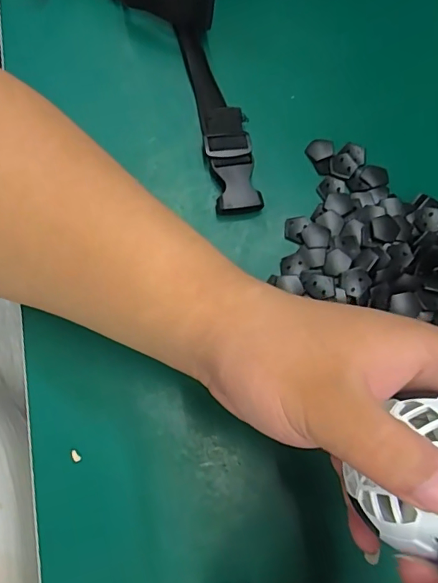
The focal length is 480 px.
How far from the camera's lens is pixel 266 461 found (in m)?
0.28

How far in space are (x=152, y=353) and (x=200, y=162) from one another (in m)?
0.15

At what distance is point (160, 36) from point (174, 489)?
318 millimetres

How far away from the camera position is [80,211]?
229mm

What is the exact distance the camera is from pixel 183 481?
0.893ft

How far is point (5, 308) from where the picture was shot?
0.43 m

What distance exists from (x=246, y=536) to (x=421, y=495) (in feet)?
0.46

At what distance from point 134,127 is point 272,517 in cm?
27.2

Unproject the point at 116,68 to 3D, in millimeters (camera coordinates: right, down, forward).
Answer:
(-76, -163, 352)

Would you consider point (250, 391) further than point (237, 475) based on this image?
No

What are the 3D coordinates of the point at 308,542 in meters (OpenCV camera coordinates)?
(0.051, 0.144, 0.271)

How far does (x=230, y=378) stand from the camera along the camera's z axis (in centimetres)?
19.9

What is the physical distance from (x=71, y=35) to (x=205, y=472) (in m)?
0.32

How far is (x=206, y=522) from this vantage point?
0.27 metres

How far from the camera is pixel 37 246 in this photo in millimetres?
230

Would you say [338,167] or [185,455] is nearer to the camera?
[185,455]

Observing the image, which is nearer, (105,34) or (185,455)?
(185,455)

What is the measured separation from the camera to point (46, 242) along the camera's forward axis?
0.748 feet

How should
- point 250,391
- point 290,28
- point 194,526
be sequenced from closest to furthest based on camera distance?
point 250,391 < point 194,526 < point 290,28

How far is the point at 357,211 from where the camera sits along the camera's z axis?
1.082 ft

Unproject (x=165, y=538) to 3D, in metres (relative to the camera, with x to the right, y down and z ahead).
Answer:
(-0.031, 0.143, 0.268)

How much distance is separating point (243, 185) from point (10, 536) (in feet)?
0.89

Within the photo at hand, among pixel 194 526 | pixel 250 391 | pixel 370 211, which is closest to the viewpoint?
pixel 250 391
